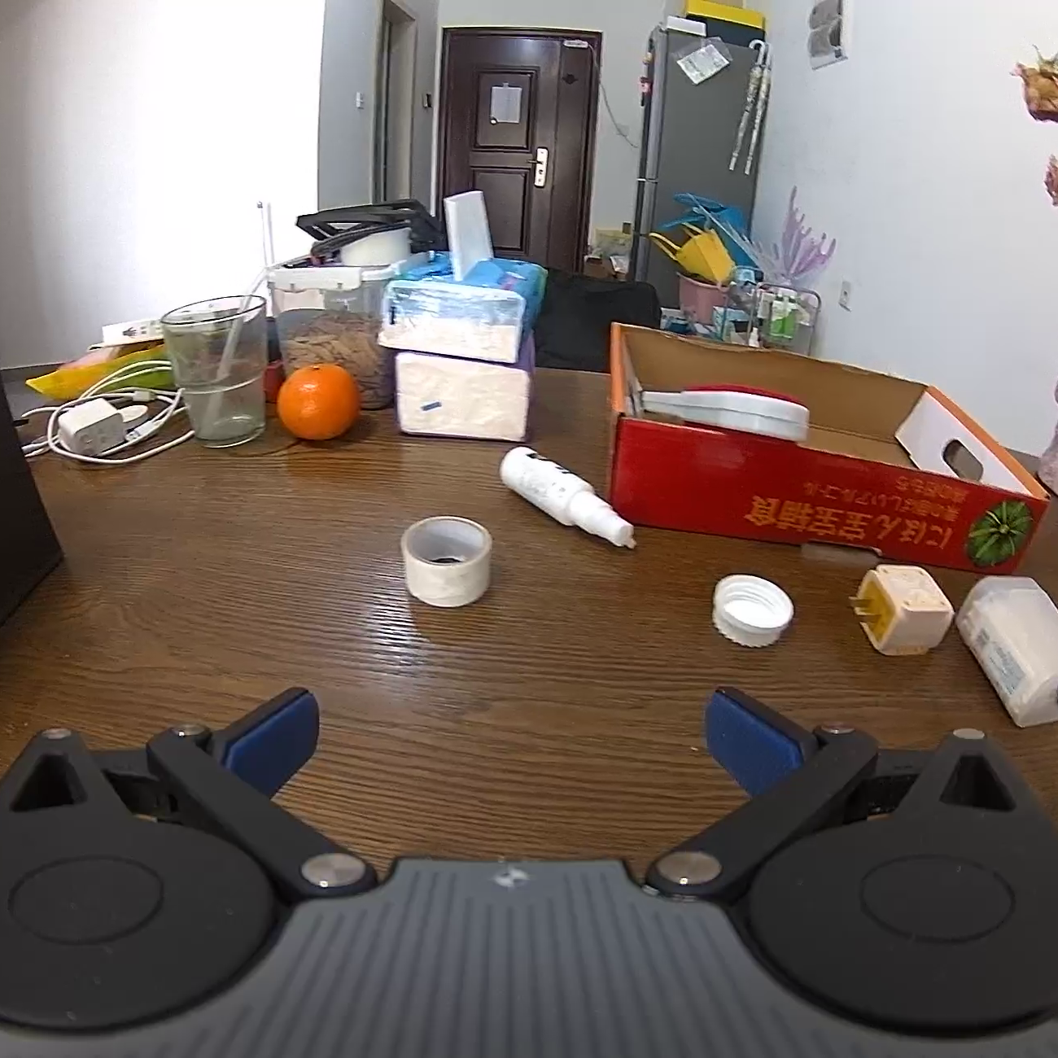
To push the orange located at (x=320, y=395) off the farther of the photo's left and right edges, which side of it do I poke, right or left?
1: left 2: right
1
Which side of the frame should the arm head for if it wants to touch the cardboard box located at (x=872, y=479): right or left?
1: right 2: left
1
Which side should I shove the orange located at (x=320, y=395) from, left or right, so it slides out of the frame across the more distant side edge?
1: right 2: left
2
